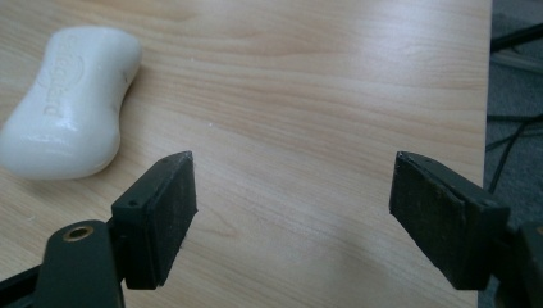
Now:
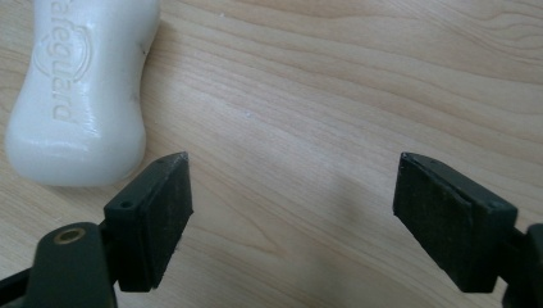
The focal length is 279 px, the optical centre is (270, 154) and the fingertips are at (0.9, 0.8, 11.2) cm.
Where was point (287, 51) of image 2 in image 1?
[243, 79]
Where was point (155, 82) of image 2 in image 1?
[134, 107]
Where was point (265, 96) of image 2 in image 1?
[224, 111]
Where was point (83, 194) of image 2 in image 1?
[54, 193]
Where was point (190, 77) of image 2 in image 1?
[163, 101]
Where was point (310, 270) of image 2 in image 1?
[270, 252]
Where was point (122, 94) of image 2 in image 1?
[103, 102]
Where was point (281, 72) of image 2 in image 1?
[238, 93]
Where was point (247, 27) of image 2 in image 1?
[212, 66]
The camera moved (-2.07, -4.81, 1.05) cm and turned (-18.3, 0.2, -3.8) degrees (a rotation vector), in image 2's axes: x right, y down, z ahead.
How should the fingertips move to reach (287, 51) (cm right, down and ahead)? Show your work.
In image 1: (243, 79)
Lens distortion: small
Without the rotation = (243, 79) rotated by (18.3, -0.2, 3.8) degrees = (247, -32)
Shift in y = -32 - 51 = -83 px
Pixels from centre = -32 - 154 = -186 px
Depth = (focal length * move down - pixels from centre * move ahead) / shift = (279 * (-4.81) - (-186) * 1.05) / (-83) = (-1341.99 - (-195.3)) / (-83) = -1146.69 / (-83) = 13.8 cm
Right of the camera = (x - centre x) * depth / focal length = (287 - 270) * 13.8 / 279 = 0.8 cm
Down from the camera = (y - centre y) * depth / focal length = (51 - 154) * 13.8 / 279 = -5.1 cm
From the fingertips = (right, down, depth) - fingertips = (0.8, -5.1, 13.8) - (0.9, 0.8, 11.2) = (-0.1, -5.9, 2.6) cm
Would closing now pinch that exact spot? no
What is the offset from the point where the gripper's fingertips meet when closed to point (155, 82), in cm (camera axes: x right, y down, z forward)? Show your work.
In image 1: (134, 107)
Lens distortion: small
Without the rotation = (134, 107) rotated by (18.3, -0.2, 3.8) degrees = (123, -4)
Shift in y = -4 - 82 = -86 px
Pixels from centre = -4 - 154 = -158 px
Depth = (focal length * move down - pixels from centre * move ahead) / shift = (279 * (-4.81) - (-158) * 1.05) / (-86) = (-1341.99 - (-165.9)) / (-86) = -1176.09 / (-86) = 13.7 cm
Right of the camera = (x - centre x) * depth / focal length = (155 - 270) * 13.7 / 279 = -5.6 cm
Down from the camera = (y - centre y) * depth / focal length = (82 - 154) * 13.7 / 279 = -3.5 cm
From the fingertips = (right, down, depth) - fingertips = (-5.6, -3.5, 13.7) - (0.9, 0.8, 11.2) = (-6.5, -4.3, 2.5) cm
Would closing now pinch that exact spot? no
